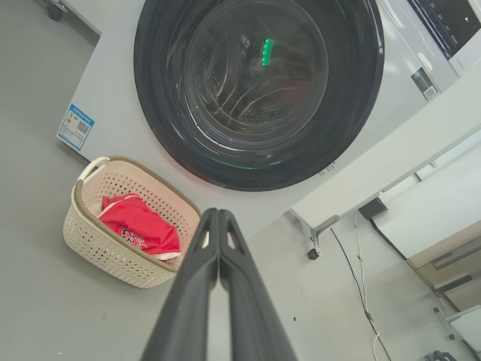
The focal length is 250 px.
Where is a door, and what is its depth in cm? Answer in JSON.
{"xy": [357, 100], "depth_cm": 43.7}
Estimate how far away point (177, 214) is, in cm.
60.1
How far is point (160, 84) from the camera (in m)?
0.449
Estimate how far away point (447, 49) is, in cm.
41.5
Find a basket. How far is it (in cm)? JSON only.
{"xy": [101, 245], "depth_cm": 42.0}
